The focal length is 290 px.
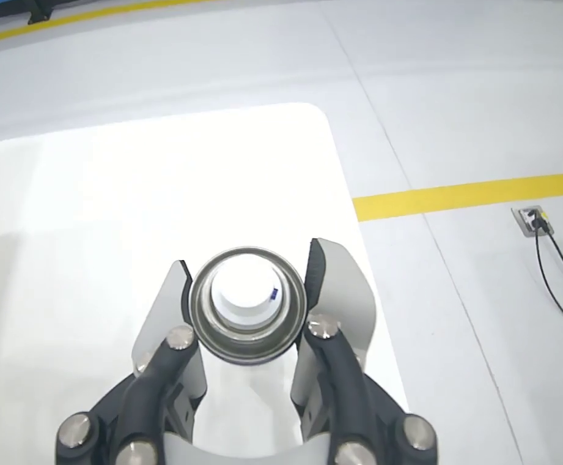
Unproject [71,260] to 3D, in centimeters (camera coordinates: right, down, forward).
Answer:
(-18.1, 2.7, 23.7)

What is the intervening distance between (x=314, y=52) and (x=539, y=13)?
1.619 metres

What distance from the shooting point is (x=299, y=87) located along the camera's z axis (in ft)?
4.504

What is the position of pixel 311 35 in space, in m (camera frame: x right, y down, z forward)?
(0.150, -1.030, 1.608)

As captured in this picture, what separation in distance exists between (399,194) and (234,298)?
1087 millimetres

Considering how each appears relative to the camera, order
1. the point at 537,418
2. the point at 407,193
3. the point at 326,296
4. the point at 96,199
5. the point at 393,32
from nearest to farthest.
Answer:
the point at 326,296 → the point at 96,199 → the point at 537,418 → the point at 407,193 → the point at 393,32

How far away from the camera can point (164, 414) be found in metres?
0.067

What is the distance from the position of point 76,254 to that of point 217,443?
19.0 centimetres

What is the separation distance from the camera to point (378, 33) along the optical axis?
1640 millimetres

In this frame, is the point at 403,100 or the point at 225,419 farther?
the point at 403,100

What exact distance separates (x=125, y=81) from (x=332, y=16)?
1.207 meters

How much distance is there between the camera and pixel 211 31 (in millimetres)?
1607

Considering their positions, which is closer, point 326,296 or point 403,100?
point 326,296

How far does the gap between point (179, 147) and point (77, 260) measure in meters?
0.144

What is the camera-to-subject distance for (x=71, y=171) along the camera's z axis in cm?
28.2

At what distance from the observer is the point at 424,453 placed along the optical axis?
0.210ft

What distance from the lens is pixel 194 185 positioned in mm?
278

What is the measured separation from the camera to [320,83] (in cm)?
139.3

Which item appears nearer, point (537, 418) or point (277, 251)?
point (277, 251)

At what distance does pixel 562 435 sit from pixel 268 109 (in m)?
1.006

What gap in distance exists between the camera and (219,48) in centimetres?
152.4

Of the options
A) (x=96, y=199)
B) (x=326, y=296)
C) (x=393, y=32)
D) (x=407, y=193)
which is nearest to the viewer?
(x=326, y=296)

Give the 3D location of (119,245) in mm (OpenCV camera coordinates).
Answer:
(-143, 14, 246)
